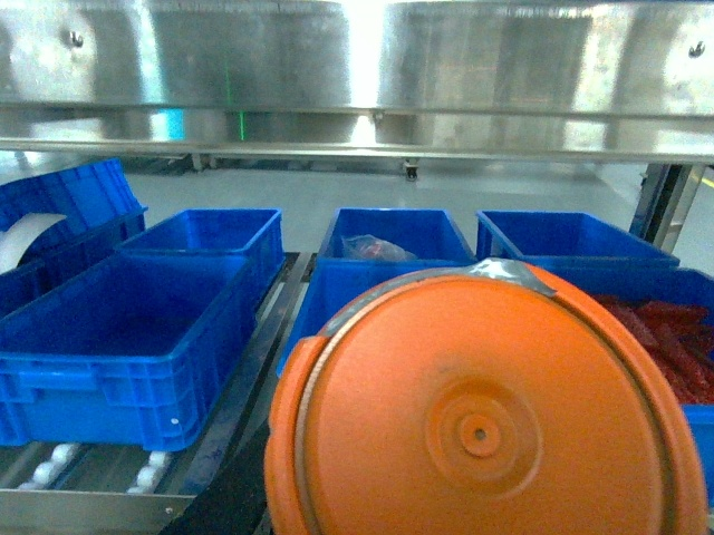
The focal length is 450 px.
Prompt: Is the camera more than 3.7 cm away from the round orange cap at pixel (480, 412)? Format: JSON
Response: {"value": true}

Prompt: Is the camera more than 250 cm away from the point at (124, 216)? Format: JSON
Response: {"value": false}

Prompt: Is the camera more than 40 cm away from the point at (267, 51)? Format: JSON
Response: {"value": false}

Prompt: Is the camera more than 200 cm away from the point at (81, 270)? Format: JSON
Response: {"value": false}

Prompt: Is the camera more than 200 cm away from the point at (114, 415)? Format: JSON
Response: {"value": false}

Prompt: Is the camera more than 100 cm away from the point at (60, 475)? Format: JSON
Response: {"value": false}

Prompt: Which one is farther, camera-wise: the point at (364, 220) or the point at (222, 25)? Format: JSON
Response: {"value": "point at (364, 220)"}

